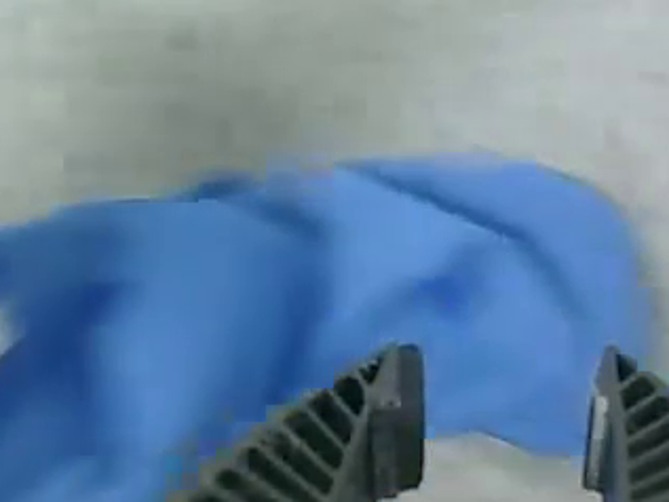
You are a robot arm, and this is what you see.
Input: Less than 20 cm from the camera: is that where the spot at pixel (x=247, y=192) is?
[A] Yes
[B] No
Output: [B]
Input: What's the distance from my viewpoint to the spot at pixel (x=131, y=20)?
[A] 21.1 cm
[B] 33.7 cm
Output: [B]
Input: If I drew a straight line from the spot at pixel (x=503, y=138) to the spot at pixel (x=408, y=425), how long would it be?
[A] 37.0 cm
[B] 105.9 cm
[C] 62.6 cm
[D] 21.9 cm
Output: [D]
